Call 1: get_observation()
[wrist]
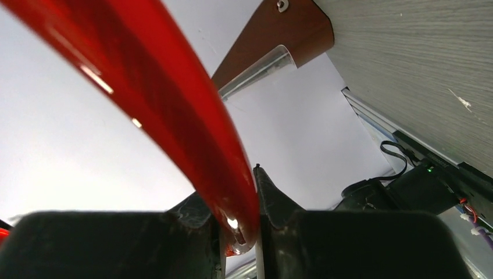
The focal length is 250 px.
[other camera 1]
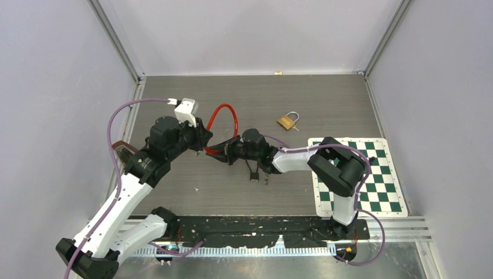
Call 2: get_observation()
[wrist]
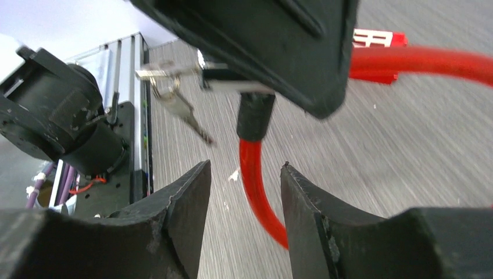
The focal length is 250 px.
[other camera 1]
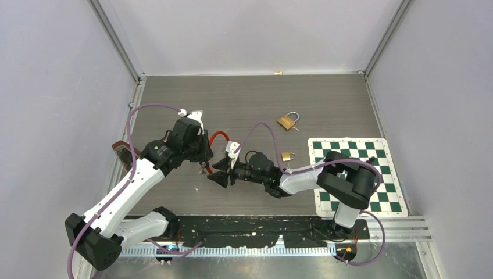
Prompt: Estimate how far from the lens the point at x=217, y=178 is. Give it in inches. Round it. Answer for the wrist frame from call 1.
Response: 3 in

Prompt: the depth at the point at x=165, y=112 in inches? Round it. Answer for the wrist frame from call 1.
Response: 2 in

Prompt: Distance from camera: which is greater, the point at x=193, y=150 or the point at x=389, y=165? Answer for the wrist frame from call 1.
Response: the point at x=389, y=165

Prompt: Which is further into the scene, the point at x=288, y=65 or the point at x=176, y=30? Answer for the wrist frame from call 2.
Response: the point at x=288, y=65

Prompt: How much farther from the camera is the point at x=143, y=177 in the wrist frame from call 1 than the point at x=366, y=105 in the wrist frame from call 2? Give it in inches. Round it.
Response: 14 in

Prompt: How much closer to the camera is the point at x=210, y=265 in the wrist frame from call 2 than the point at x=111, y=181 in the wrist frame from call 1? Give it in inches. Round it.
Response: 17 in

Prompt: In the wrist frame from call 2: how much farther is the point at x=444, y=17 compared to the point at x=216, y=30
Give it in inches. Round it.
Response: 12 in

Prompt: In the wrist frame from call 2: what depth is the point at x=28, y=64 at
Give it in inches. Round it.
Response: 9 in

